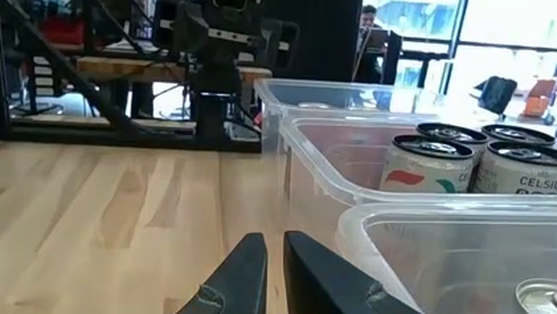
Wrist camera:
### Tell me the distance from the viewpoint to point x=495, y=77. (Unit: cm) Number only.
473.1

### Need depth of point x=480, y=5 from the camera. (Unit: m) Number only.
4.567

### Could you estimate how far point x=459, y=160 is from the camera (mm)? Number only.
306

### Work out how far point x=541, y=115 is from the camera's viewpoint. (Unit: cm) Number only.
462.9

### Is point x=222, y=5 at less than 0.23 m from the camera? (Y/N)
N

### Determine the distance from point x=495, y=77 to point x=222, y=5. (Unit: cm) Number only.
480.9

